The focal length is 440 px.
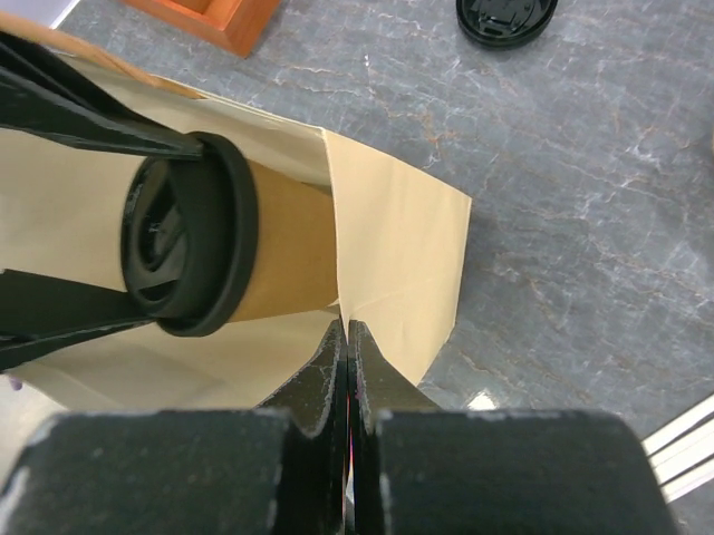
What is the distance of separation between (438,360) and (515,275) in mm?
102

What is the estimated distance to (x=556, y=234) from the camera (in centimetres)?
38.6

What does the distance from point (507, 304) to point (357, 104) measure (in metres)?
0.248

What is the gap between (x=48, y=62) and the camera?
14.4cm

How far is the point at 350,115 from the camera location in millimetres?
447

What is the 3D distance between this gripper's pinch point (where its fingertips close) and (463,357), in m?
0.266

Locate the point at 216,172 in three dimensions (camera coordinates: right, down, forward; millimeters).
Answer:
(-54, -37, 169)

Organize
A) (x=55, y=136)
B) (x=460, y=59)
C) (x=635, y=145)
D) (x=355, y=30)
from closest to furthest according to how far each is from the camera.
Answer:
1. (x=55, y=136)
2. (x=635, y=145)
3. (x=460, y=59)
4. (x=355, y=30)

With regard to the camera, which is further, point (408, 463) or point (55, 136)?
point (55, 136)

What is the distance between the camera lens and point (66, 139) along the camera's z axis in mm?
128

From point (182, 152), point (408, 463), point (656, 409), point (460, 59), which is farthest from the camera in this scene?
point (460, 59)

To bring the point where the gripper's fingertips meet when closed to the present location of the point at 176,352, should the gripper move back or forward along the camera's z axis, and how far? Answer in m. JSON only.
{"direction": "forward", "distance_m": 0.063}

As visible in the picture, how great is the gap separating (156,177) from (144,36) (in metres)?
0.457

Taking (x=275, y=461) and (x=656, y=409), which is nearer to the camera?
(x=275, y=461)

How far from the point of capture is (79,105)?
5.47 inches

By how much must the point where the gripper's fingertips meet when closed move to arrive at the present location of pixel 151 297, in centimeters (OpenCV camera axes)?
(-8.4, -0.9, 3.3)

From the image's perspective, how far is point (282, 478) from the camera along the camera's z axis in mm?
35

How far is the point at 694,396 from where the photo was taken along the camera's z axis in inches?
13.58

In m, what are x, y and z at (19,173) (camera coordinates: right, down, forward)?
(-0.150, -0.043, 0.193)

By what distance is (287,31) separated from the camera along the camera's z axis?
1.570 ft

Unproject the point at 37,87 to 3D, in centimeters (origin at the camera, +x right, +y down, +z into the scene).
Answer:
(-8.6, -4.9, 11.7)

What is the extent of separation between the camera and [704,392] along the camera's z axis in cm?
34.4

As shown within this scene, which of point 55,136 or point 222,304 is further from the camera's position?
point 222,304

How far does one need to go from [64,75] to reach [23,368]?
12.0cm

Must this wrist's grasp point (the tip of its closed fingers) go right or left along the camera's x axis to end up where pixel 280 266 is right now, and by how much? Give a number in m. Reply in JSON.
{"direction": "left", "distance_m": 0.031}

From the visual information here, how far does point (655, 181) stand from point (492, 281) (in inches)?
6.41

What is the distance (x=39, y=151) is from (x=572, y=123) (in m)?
0.405
